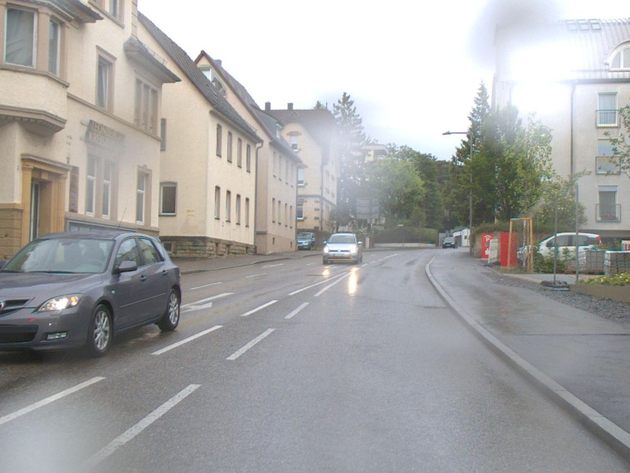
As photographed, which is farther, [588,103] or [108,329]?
[588,103]

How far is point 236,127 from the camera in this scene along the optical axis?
4364 centimetres

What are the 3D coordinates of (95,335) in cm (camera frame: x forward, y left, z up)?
(900, 249, -107)

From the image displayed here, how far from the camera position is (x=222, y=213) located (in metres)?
41.5

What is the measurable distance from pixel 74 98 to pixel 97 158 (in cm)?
278

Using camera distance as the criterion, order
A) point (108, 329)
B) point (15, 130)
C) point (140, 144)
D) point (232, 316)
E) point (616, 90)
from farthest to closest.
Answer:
point (616, 90)
point (140, 144)
point (15, 130)
point (232, 316)
point (108, 329)

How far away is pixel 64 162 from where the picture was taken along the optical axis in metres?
24.2

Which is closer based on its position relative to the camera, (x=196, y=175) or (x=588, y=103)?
(x=196, y=175)

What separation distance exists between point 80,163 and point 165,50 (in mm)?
15794

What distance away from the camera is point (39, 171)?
22659 millimetres

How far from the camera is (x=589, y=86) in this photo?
49.7 metres

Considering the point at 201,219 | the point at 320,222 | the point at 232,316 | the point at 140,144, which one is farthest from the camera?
the point at 320,222

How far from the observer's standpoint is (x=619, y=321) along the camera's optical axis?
13277 millimetres

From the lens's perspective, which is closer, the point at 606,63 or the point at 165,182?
the point at 165,182

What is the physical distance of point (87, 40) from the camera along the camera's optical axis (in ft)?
84.0

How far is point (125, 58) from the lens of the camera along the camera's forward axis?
93.7 feet

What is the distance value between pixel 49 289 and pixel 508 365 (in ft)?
17.7

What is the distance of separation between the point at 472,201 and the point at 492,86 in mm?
8737

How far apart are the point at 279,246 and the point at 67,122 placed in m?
33.0

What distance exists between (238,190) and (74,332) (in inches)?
1418

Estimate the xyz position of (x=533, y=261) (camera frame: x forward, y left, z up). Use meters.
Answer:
(30.09, -8.18, -0.89)

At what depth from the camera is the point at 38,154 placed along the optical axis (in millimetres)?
22633

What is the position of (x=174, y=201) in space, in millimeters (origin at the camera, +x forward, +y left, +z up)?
(46589, 8275, 1936)
